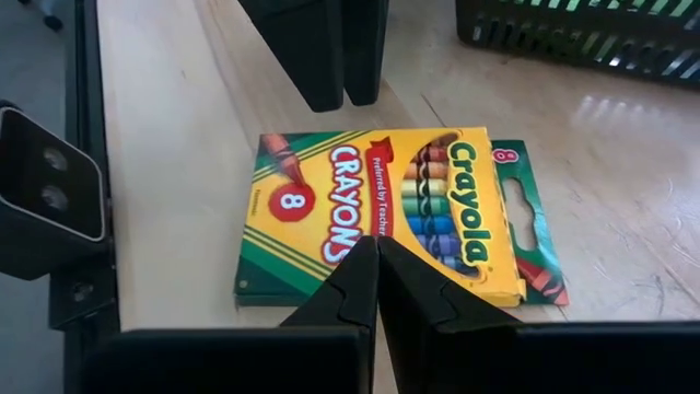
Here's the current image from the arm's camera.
Prompt: What distance is the spot at pixel x=173, y=159 from the camera at in mm?
Response: 167mm

Prompt: Guess how far the spot at pixel x=370, y=92 is from the lens. Answer in mm.
Response: 158mm

Prompt: how far is the spot at pixel x=370, y=92 from the spot at pixel x=482, y=256 in real life
Answer in mm.
Response: 84mm

Prompt: Which has the larger depth value, the spot at pixel x=106, y=306 or the spot at pixel x=516, y=24?
Response: the spot at pixel x=516, y=24

Prompt: Depth check: which is nearer the camera, the spot at pixel x=482, y=256 or the spot at pixel x=516, y=132?
Response: the spot at pixel x=482, y=256

